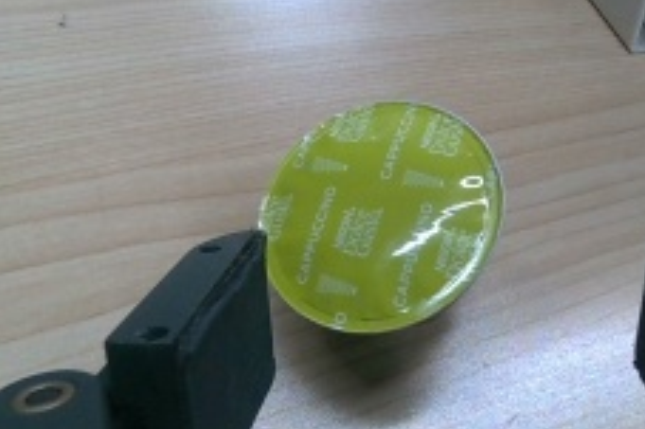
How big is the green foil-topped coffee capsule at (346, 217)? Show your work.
Real size ≈ 4.9 cm
Endpoints: (262, 217), (498, 217)
Size in pixels = 498 - 262 = 236 px
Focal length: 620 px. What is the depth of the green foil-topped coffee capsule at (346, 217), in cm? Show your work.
Depth = focal length × real size / size in pixels = 620 × 4.9 / 236 = 12.9 cm
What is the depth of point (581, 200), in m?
0.186
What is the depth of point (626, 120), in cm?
20.9
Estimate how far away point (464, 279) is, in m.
0.119
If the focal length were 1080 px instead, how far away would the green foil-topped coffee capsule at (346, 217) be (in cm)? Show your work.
Depth = focal length × real size / size in pixels = 1080 × 4.9 / 236 = 22.4 cm
